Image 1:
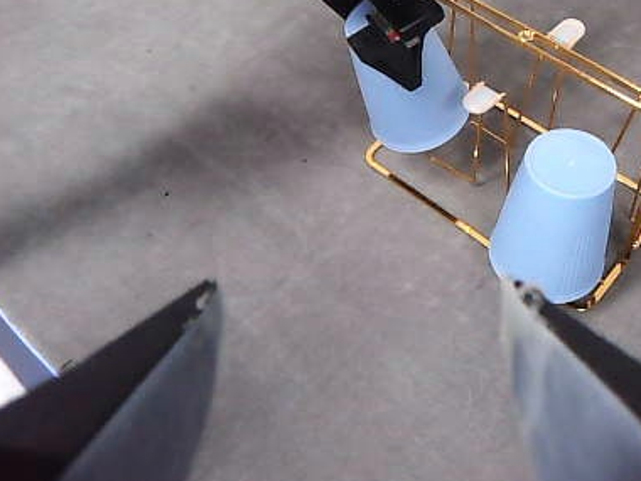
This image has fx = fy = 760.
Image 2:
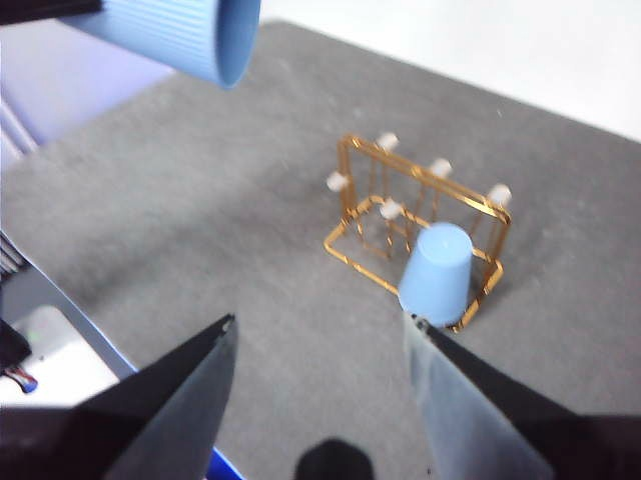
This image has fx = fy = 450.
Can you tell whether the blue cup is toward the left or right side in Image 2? Right.
